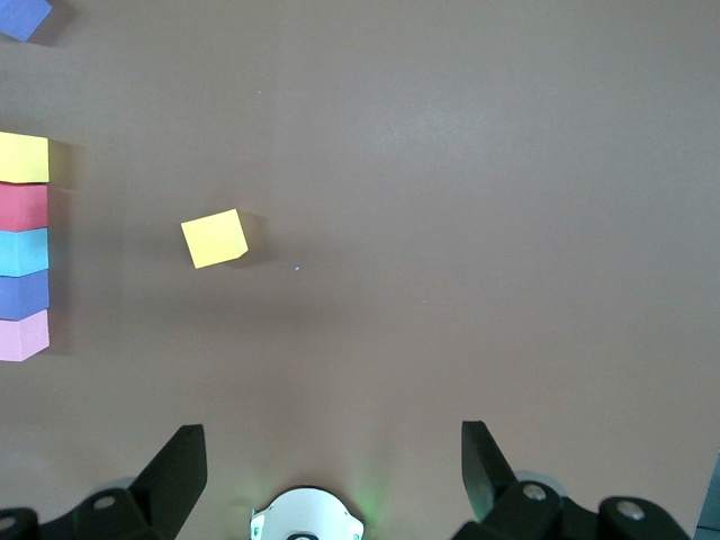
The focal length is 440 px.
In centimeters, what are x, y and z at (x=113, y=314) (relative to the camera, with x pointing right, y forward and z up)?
(-37.8, 65.5, -6.5)

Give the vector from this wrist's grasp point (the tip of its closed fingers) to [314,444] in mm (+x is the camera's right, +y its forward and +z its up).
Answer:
(-68, 545, -224)

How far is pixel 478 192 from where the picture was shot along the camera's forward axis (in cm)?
62.3

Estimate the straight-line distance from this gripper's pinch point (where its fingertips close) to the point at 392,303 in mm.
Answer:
497

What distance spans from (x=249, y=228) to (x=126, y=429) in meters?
0.39

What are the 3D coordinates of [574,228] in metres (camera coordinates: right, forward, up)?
(0.311, 0.637, 0.063)

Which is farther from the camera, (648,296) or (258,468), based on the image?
(258,468)

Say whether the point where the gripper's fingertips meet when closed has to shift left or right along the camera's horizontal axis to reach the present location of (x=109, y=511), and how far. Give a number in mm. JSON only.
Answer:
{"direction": "left", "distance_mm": 48}

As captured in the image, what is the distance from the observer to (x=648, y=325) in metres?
0.67

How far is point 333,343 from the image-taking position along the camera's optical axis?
671 millimetres

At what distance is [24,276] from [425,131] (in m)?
0.59

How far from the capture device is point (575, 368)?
0.69 meters

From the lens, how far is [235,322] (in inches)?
25.98

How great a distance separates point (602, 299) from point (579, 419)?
204 mm

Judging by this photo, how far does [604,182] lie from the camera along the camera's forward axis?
623mm

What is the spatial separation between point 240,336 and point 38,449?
1.284 ft

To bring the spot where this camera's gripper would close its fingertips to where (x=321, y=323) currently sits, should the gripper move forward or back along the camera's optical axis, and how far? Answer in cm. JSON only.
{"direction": "forward", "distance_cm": 49.9}

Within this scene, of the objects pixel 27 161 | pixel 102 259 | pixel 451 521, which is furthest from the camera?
pixel 451 521

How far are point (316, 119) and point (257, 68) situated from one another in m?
0.10

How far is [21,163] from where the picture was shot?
0.56 metres

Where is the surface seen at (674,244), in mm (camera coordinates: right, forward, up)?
(466, 645, 40)

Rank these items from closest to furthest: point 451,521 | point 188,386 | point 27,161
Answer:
point 27,161, point 188,386, point 451,521

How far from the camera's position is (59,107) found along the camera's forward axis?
0.59 meters

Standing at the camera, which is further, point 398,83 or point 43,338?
point 43,338

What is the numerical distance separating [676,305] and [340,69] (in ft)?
2.02

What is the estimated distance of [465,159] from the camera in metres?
0.61

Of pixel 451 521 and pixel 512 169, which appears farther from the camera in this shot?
pixel 451 521
